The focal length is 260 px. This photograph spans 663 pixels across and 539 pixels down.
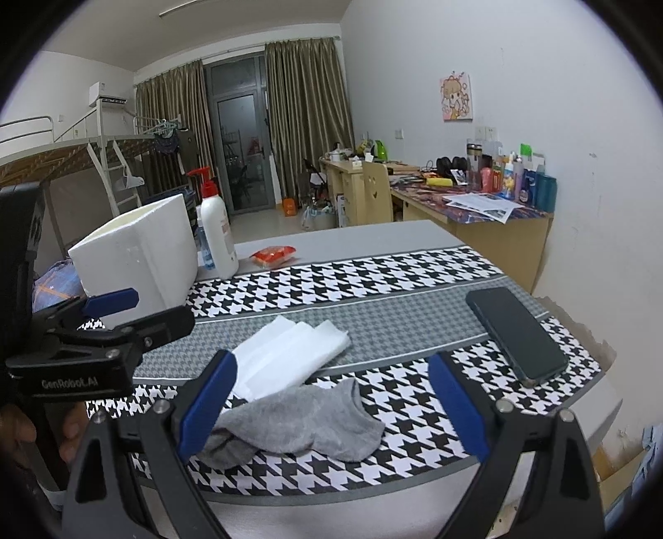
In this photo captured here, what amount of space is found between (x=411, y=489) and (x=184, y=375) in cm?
25.5

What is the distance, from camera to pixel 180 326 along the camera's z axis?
125 millimetres

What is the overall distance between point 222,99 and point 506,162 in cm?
392.1

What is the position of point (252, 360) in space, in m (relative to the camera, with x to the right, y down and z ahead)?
(-0.082, 0.080, 0.244)

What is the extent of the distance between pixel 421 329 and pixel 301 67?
4044mm

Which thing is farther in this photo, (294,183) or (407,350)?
(294,183)

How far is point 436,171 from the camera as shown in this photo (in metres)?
1.199

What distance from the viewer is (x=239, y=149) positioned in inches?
131.70

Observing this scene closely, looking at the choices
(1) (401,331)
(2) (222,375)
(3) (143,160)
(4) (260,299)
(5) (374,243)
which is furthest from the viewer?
(3) (143,160)

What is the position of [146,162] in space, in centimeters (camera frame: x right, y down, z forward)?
(-296.5, -191.1, 290.0)

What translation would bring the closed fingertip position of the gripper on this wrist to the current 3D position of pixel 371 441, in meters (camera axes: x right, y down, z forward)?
(0.029, 0.084, 0.035)

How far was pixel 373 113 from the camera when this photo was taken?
239.0cm

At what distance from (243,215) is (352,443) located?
405.0 centimetres

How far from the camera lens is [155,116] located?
258.0 cm

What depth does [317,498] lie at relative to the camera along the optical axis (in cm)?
13.3

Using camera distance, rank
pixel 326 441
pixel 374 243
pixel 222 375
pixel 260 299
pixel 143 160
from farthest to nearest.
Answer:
pixel 143 160 > pixel 374 243 > pixel 260 299 > pixel 326 441 > pixel 222 375

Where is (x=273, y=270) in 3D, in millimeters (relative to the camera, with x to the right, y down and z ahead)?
(-102, -20, 433)

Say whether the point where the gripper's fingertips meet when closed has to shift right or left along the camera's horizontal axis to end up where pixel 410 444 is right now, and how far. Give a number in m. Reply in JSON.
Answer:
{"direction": "right", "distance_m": 0.060}

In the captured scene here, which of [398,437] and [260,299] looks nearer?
[398,437]

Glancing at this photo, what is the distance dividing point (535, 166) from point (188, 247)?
1.209 metres

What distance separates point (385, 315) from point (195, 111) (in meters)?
4.082

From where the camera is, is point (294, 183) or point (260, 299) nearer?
point (260, 299)

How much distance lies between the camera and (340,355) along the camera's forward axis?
0.846 ft

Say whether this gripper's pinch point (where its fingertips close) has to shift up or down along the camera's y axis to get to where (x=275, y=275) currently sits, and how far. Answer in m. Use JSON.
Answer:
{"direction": "up", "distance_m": 0.048}

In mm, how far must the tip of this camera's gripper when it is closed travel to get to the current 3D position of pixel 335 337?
130

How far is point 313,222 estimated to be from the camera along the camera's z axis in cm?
260.5

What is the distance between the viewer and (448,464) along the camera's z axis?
0.142 metres
